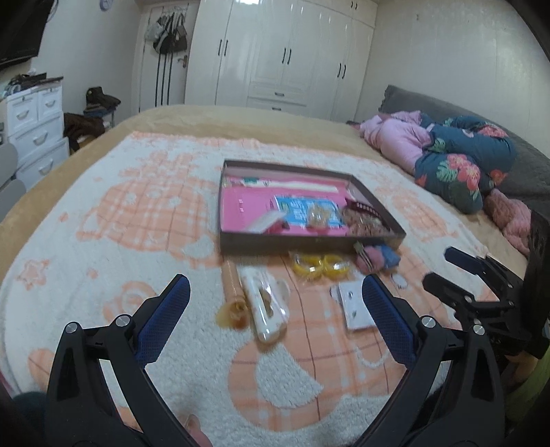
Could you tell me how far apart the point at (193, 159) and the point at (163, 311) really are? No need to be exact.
47 cm

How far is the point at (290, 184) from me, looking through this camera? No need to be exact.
45 cm

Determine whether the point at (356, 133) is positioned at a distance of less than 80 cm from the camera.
no

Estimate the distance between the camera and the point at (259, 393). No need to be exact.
13 cm

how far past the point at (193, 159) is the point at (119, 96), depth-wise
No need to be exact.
147 cm

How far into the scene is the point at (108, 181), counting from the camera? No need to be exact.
33 cm

